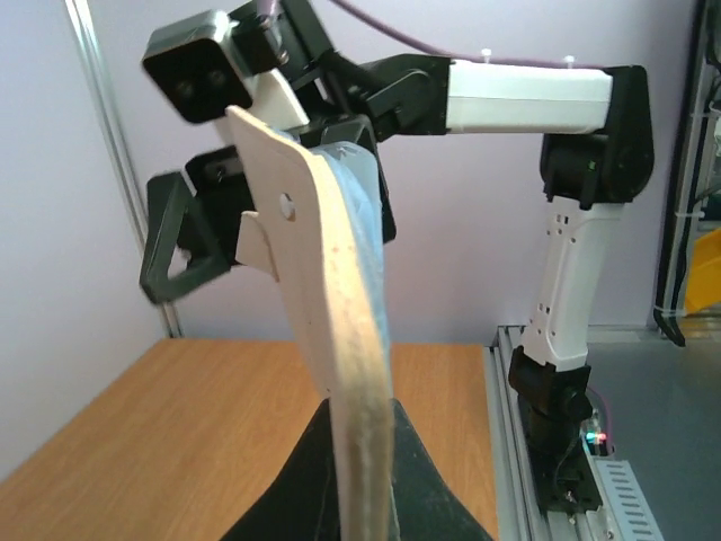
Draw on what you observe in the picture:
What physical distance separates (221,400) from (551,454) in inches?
20.65

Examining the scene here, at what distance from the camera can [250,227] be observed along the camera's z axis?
260mm

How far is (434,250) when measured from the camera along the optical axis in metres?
0.833

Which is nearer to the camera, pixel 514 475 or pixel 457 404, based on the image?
pixel 514 475

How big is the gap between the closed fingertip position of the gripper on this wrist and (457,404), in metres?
0.638

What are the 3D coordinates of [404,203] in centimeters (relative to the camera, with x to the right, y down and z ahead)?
(8.8, -11.7, 80.8)

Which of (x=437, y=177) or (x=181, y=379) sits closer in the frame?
(x=437, y=177)

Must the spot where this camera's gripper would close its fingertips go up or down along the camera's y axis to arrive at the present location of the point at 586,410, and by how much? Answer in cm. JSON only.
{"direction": "down", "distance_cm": 13.5}

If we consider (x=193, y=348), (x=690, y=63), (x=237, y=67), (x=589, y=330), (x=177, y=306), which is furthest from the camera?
(x=177, y=306)

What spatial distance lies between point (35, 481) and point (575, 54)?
102.2 cm

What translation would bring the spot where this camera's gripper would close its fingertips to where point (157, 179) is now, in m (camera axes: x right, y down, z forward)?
(-0.110, -0.082, 0.144)

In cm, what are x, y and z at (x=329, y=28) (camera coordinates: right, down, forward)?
(-4.5, -38.6, 71.0)

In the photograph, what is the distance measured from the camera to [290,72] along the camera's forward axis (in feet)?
0.913

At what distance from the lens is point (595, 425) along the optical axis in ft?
1.933

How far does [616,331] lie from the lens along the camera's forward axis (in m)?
0.797

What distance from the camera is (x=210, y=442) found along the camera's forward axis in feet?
2.193

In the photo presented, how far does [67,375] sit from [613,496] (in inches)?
33.09

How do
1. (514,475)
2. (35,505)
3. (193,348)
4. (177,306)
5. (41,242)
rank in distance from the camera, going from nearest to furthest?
(514,475), (35,505), (41,242), (193,348), (177,306)

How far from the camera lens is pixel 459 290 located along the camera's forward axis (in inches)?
33.66

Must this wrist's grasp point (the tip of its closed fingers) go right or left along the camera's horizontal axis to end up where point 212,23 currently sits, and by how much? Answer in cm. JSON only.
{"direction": "left", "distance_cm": 6.6}

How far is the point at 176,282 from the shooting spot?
21.1 cm

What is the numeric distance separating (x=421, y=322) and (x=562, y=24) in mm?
562

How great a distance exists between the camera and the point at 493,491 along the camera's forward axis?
53.5 centimetres

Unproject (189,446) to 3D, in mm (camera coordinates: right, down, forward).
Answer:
(-254, 273, 666)

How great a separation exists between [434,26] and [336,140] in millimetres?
579

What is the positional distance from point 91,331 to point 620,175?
34.02 inches

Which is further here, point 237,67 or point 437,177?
point 437,177
